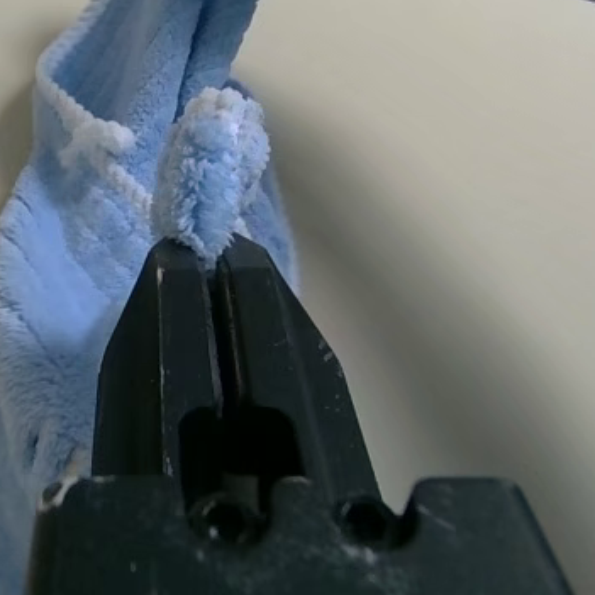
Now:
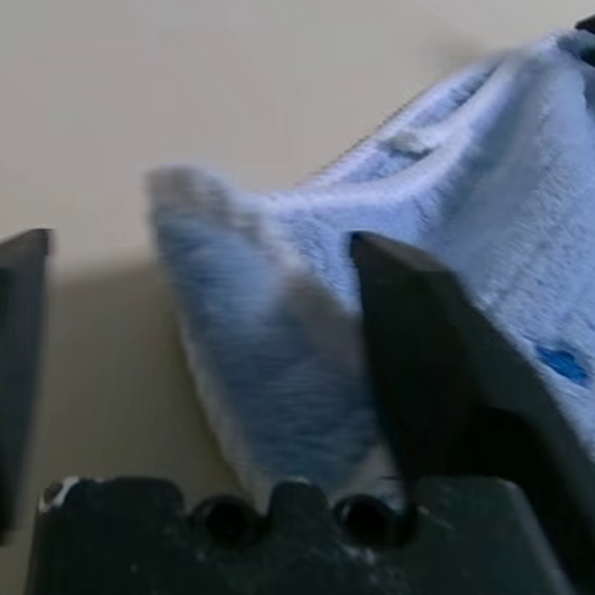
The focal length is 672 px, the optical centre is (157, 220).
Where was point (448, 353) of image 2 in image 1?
on the gripper
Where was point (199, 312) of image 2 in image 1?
moved
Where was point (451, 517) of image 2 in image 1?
on the gripper
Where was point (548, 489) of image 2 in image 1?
on the gripper
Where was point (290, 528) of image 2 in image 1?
on the gripper
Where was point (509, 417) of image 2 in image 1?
on the gripper
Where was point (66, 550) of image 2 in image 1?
on the gripper
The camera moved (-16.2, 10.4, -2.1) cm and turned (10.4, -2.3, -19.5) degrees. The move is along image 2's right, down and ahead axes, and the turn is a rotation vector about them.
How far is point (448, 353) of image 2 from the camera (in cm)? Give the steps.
In image 1: it moves with the camera, so can't triangulate
Depth by eye ≈ 8.9 cm
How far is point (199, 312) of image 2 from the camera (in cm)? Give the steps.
In image 1: it moved, so can't triangulate
Depth by eye ≈ 12.4 cm
